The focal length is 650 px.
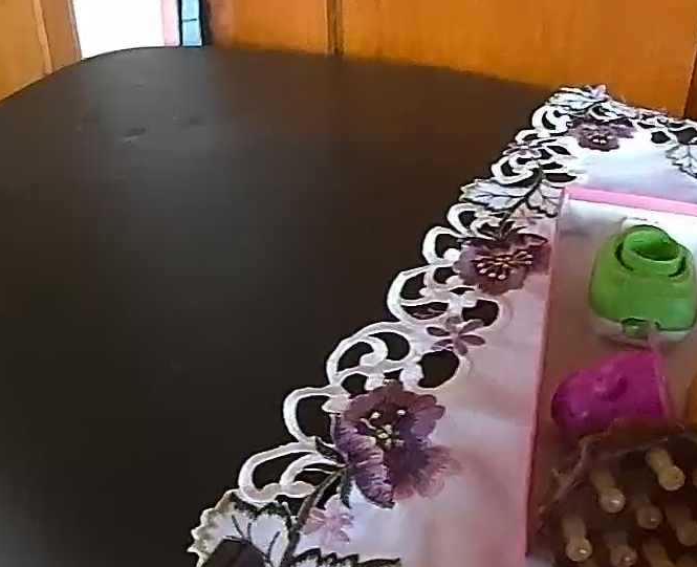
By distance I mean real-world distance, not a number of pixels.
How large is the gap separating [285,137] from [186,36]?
1.473 ft

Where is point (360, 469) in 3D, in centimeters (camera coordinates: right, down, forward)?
(0.3, 6.9, 23.6)

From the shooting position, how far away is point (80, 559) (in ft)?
0.718

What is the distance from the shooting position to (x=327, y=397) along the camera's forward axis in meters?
0.271

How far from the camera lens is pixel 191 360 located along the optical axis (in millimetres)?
300

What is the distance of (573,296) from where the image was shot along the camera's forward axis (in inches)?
11.71

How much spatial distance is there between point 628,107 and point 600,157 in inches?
4.50

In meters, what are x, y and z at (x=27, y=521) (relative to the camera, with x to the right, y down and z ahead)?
(-0.141, 0.092, 0.236)

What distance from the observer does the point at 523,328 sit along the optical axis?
292 millimetres

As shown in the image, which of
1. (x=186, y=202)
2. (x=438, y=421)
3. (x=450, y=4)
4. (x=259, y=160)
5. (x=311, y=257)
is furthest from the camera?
(x=450, y=4)

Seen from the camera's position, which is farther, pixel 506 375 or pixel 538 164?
pixel 538 164

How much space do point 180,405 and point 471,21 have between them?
47.4cm

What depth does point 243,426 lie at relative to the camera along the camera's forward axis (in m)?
0.264

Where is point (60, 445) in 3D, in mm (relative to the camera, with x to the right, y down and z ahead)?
(-135, 67, 267)

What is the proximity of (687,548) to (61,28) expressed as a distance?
6.490 ft

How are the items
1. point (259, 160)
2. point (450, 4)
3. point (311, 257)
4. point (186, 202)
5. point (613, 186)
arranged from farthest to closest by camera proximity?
1. point (450, 4)
2. point (259, 160)
3. point (186, 202)
4. point (613, 186)
5. point (311, 257)

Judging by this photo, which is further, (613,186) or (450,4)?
(450,4)

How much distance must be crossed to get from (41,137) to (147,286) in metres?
0.332

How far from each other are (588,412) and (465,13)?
0.483 meters

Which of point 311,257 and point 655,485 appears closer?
point 655,485

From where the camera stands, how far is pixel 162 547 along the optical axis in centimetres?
21.9

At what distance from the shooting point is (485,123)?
484mm

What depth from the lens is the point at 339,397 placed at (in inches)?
10.62
